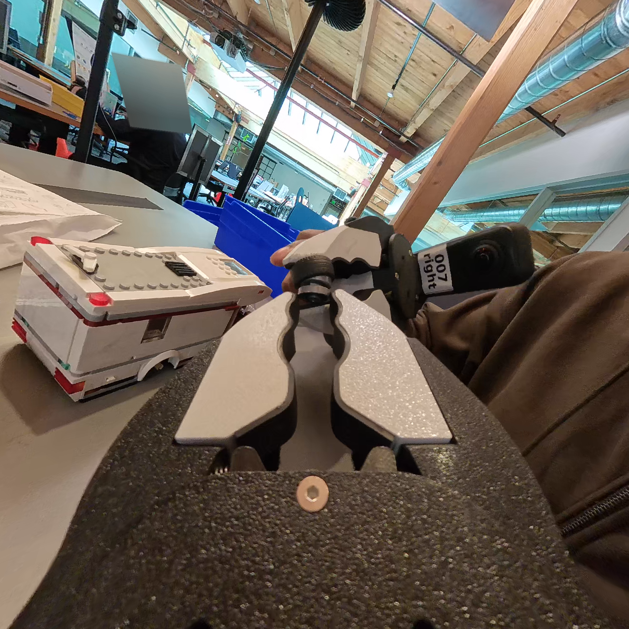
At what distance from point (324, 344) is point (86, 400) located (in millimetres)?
302

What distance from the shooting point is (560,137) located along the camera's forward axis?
107.95 inches

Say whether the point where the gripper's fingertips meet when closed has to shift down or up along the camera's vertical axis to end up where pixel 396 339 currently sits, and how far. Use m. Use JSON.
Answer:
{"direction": "down", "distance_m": 0.019}

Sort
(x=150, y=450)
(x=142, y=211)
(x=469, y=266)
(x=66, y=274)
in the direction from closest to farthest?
1. (x=150, y=450)
2. (x=66, y=274)
3. (x=469, y=266)
4. (x=142, y=211)

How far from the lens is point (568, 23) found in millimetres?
2110

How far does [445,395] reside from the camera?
0.07 metres

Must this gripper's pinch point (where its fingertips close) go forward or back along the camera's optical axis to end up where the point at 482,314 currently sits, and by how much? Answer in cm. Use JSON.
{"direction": "forward", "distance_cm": 24.8}

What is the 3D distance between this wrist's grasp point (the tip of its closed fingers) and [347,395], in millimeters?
78

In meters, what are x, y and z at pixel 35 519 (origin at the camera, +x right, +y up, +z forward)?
(-0.116, -0.085, 0.110)

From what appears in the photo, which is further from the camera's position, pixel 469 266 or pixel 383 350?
pixel 469 266

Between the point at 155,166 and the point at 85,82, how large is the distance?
0.87 metres

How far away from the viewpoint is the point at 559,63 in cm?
173.4

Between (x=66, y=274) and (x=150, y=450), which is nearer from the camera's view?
(x=150, y=450)

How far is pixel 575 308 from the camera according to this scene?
0.28 m

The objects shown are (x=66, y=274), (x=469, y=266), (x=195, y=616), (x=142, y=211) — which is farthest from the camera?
(x=142, y=211)

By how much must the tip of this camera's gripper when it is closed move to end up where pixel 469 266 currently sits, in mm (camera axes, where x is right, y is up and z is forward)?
(120, 27, 59)

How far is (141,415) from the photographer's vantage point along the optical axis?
6.8 cm

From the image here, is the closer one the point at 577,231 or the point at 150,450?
the point at 150,450

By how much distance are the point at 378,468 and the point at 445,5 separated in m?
2.60

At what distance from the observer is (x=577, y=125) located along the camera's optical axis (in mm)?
2593

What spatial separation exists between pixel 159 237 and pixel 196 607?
495 mm

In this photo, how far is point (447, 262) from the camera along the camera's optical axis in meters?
0.22

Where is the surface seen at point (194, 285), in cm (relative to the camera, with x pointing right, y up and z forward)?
(-8.7, 2.1, 19.1)

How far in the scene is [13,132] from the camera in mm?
1590

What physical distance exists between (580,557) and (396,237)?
268mm

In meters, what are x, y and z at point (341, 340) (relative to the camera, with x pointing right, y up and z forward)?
(0.010, -0.010, 0.099)

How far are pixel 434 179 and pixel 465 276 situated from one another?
5.748 feet
